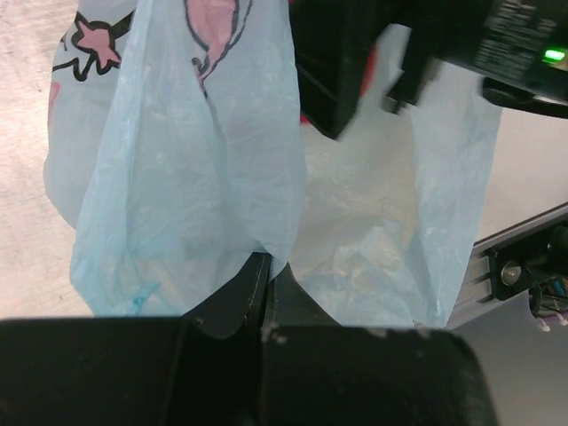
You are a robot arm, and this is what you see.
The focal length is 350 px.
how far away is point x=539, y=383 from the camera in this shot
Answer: 18.3 inches.
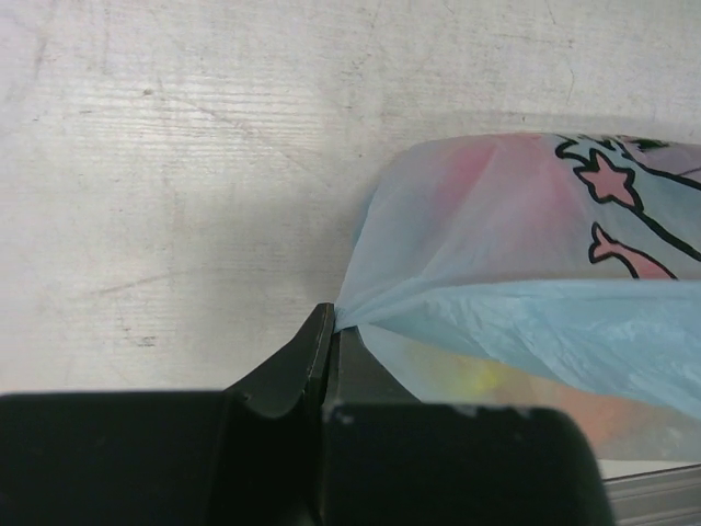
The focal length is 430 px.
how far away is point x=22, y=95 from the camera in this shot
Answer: 7.9 inches.
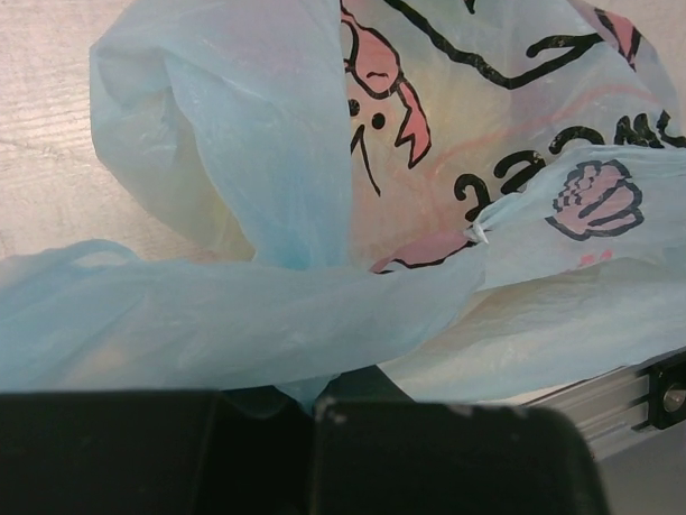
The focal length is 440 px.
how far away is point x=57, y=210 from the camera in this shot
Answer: 9.1 inches.
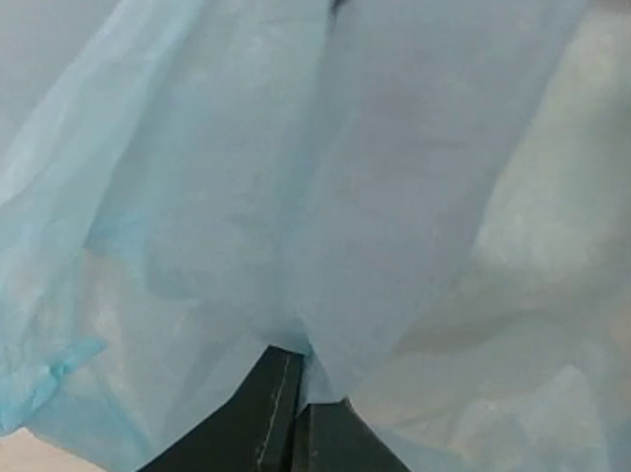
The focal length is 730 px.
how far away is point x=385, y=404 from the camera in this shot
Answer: 11.2 inches.
